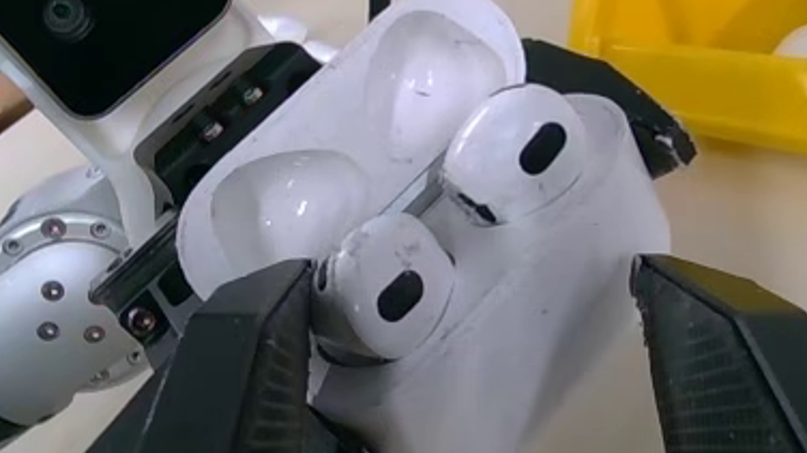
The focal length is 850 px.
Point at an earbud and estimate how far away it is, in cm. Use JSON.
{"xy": [516, 157], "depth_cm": 10.6}
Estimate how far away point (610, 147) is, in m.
0.111
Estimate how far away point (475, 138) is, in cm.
10.6
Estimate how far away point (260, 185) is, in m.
0.117
